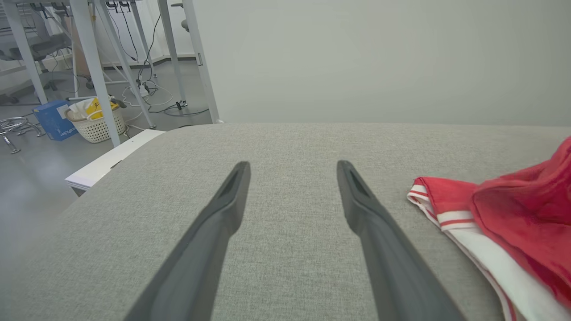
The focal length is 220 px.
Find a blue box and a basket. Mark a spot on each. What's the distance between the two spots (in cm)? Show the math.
Blue box: at (58, 126), depth ≈ 123.0 cm
Basket: at (92, 128), depth ≈ 115.1 cm
Offset in the image plane ≈ 29.4 cm
Depth offset = 123.0 - 115.1 = 7.9 cm
Distance = √(offset in the image plane² + depth offset²) = √(29.4² + 7.9²) = 30.4 cm
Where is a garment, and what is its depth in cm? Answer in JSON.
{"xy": [440, 195], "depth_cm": 21.1}
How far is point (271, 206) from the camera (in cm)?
24.8
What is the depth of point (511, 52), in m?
0.49
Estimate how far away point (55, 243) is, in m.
0.23
